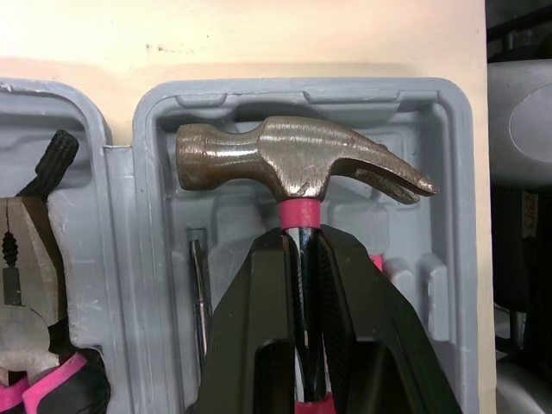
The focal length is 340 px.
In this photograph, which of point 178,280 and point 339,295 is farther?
point 178,280

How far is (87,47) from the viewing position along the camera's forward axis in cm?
12.4

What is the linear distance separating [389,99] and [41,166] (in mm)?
123

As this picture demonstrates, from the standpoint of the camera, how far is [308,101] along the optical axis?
0.380 feet

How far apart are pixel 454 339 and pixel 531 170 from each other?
0.183m

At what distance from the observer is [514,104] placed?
0.244 meters

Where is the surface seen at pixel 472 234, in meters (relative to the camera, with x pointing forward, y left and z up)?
(0.130, -0.078, -0.009)

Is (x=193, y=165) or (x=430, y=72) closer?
(x=193, y=165)

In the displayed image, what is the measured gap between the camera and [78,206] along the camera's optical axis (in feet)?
0.378

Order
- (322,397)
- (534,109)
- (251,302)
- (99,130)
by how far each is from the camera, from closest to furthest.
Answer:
(251,302), (322,397), (99,130), (534,109)

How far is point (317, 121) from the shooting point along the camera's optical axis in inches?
4.01

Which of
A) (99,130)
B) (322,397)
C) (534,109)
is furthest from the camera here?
(534,109)

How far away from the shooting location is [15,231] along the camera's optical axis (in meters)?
0.116

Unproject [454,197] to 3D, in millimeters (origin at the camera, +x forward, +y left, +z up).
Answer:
(131, -71, 5)

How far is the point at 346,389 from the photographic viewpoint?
0.216 feet

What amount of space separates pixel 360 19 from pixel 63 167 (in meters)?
0.123

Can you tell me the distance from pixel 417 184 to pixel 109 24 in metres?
0.122

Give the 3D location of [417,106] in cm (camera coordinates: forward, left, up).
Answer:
(12.8, -5.5, 4.0)

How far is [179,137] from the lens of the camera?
9.9 centimetres

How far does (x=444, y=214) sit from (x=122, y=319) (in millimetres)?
126

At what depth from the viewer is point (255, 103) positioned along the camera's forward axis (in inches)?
4.56

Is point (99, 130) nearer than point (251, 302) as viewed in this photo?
No

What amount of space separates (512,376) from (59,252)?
1.099 ft
